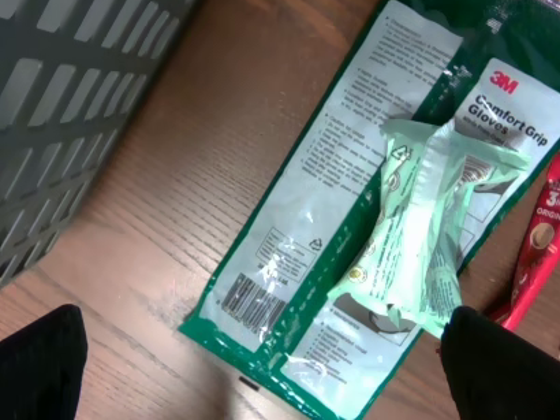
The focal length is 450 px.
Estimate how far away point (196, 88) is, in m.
0.30
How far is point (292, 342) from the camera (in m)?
0.29
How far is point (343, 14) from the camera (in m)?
0.28
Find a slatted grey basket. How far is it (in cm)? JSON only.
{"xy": [0, 28], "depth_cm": 11.5}
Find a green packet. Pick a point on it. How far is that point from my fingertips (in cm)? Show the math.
Where the fingertips would meet: pixel (254, 331), depth ≈ 9.5 cm
Green packet: pixel (400, 282), depth ≈ 24.6 cm
Ahead = object depth - fingertip depth = 24.6 - 9.5 = 15.1 cm
Right of the fingertips ≈ 8.0 cm
Down from the fingertips ≈ 2.6 cm
Total distance = √(ahead² + right² + down²) = √(15.1² + 8.0² + 2.6²) = 17.3 cm
